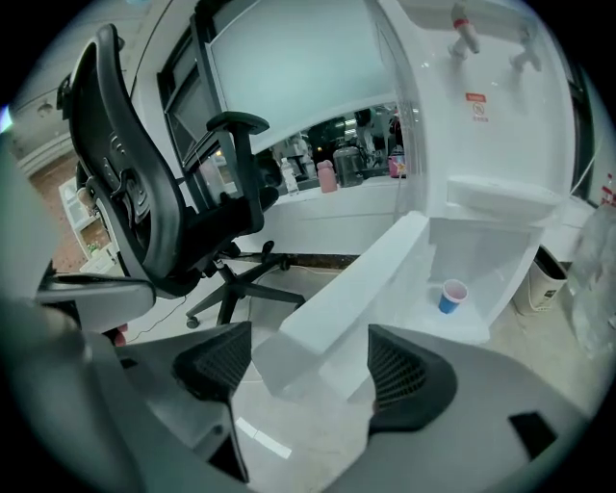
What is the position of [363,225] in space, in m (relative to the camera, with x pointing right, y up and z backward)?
(0.220, 0.101, -0.550)

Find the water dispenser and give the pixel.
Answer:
(480, 125)

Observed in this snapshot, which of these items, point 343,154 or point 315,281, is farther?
point 315,281

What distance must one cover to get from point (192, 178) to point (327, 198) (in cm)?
179.0

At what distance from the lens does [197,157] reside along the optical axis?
1.044 meters

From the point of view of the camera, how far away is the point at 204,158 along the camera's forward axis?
1.113 metres

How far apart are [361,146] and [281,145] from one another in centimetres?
53.2

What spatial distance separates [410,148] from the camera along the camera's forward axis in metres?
0.226

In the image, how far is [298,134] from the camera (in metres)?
0.781

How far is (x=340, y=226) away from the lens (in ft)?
1.963

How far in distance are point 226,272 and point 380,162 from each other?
991 millimetres

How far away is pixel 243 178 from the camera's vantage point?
347 millimetres

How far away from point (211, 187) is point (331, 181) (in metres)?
1.659

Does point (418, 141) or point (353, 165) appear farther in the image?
point (353, 165)

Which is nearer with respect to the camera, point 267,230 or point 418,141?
point 418,141

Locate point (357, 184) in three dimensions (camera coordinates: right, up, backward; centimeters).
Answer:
(22.7, 30.7, -61.1)

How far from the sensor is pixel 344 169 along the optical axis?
0.591 m

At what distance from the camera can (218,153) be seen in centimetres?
114.8
